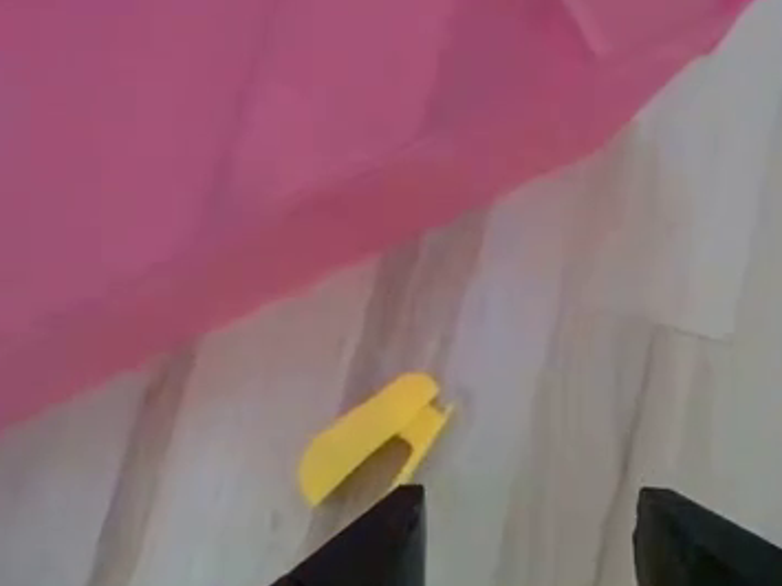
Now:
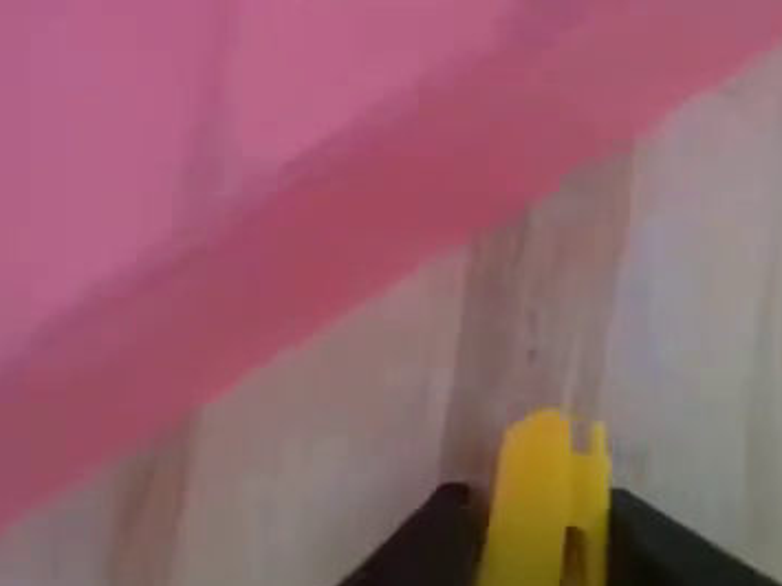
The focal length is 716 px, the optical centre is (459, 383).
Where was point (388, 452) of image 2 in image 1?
[317, 377]
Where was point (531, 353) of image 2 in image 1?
[411, 327]
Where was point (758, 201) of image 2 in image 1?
[559, 251]
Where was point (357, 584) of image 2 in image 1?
on the gripper
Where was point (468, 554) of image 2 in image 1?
on the gripper
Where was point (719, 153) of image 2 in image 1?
[538, 220]
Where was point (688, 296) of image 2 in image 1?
[510, 303]
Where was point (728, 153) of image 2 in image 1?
[543, 220]
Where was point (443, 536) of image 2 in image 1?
on the gripper
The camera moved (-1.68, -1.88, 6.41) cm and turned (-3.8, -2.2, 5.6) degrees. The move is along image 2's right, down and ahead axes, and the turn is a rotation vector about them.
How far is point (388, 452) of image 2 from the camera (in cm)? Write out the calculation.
Same point in image 1: (317, 377)
Lens distortion: small
With the camera's turn undone = (317, 377) rotated by (3.8, 2.2, -5.6) degrees = (343, 342)
Parallax in y = 342 - 452 = -110 px
Pixels from centre = 342 - 383 = -41 px
Depth = (focal length * move down - pixels from centre * move ahead) / parallax = (716 * (-1.88) - (-41) * 6.41) / (-110) = (-1346.08 - (-262.81)) / (-110) = -1083.27 / (-110) = 9.8 cm
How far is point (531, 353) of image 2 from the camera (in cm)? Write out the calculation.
Same point in image 1: (411, 327)
Lens distortion: small
With the camera's turn undone = (411, 327) rotated by (3.8, 2.2, -5.6) degrees = (431, 283)
Parallax in x = 431 - 531 = -100 px
Pixels from centre = 431 - 459 = -28 px
Depth = (focal length * move right - pixels from centre * move ahead) / parallax = (716 * (-1.68) - (-28) * 6.41) / (-100) = (-1202.88 - (-179.48)) / (-100) = -1023.4 / (-100) = 10.2 cm
